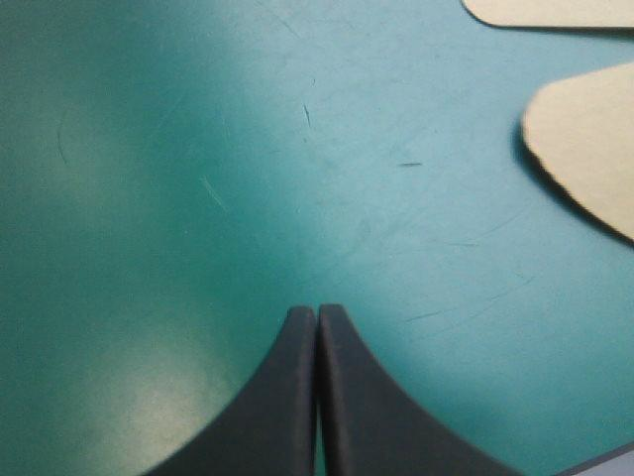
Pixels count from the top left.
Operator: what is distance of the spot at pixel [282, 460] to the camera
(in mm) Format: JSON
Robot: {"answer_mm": 61}
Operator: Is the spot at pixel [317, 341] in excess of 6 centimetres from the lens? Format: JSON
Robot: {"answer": true}
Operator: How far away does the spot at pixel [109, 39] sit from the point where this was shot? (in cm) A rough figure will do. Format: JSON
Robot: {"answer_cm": 20}
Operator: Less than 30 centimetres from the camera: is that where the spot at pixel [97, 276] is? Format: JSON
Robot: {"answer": true}
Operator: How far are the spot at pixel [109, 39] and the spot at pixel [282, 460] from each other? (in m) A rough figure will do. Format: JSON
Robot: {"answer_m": 0.19}
